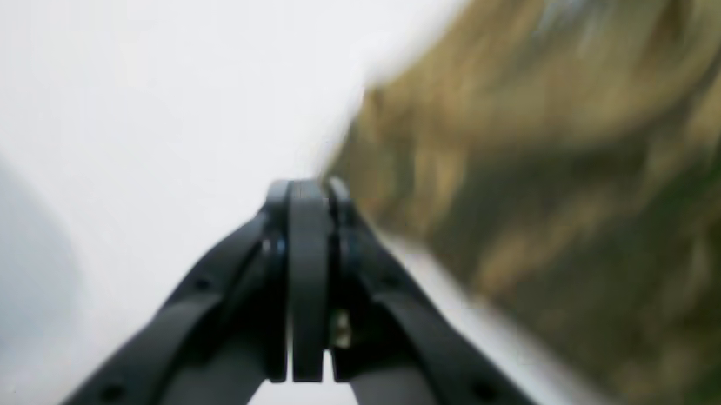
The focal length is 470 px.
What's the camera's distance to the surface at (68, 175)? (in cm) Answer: 29.5 cm
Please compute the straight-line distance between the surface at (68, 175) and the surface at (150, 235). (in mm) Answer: 80 mm
